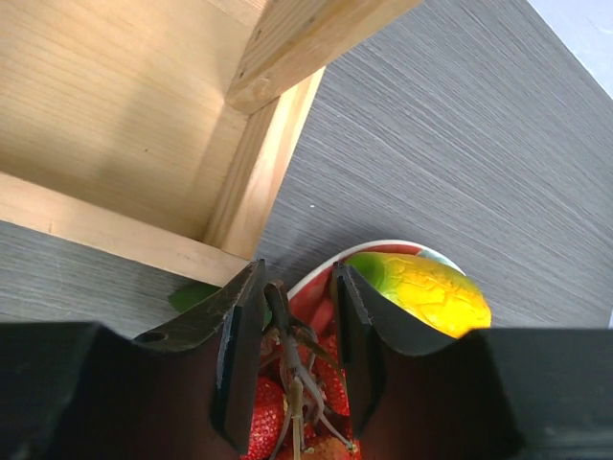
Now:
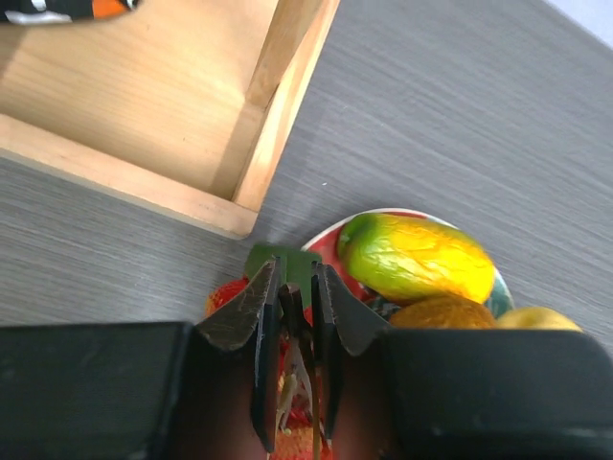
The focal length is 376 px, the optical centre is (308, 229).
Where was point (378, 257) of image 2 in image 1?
hidden
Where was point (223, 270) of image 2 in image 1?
hidden
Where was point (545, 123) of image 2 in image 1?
[525, 141]
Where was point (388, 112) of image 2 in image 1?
[382, 124]
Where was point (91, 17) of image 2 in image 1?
out of view
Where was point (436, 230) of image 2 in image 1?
[443, 278]
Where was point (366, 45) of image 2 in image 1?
[363, 43]
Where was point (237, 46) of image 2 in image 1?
[216, 32]
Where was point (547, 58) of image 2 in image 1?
[531, 74]
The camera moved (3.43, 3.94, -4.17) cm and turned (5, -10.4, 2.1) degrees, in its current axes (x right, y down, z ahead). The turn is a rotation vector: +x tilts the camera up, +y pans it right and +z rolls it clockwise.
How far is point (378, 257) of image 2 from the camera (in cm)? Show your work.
In image 1: hidden, so can't triangulate
Estimated depth ≈ 22.2 cm
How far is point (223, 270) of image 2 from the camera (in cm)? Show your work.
In image 1: hidden, so can't triangulate
Estimated depth ≈ 25.8 cm
